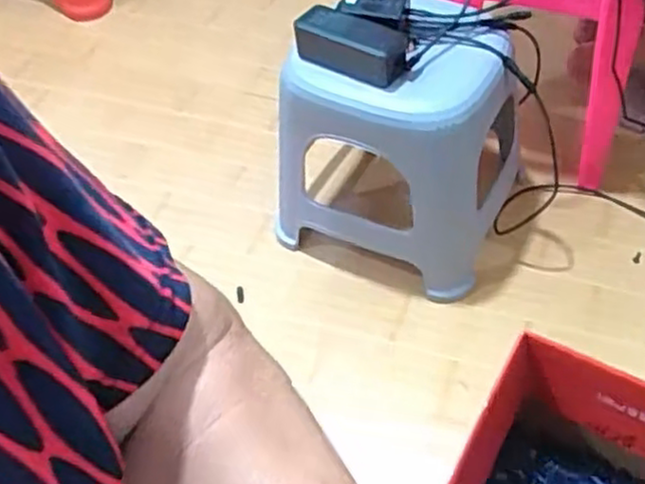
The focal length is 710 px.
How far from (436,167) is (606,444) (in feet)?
1.233

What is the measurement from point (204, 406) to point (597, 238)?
871 millimetres

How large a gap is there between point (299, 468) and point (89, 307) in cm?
9.8

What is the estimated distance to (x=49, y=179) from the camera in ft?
0.761

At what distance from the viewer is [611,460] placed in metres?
0.762

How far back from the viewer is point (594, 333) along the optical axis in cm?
93.2

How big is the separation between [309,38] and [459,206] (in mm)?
288

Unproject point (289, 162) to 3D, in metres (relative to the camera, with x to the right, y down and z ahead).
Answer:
(-0.037, -0.107, 0.974)

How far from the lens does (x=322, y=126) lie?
2.900 feet

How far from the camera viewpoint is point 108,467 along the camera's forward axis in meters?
0.276

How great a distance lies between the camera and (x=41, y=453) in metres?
0.248

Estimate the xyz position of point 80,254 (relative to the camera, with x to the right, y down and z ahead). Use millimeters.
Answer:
(-72, 3, 245)

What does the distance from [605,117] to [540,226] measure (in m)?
0.196

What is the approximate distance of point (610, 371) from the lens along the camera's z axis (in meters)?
0.678

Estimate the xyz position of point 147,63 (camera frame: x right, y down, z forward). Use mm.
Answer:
(-325, -351, 1453)

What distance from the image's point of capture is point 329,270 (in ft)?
3.460

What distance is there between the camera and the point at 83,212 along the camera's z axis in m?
0.242

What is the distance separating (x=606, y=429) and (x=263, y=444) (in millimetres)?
551
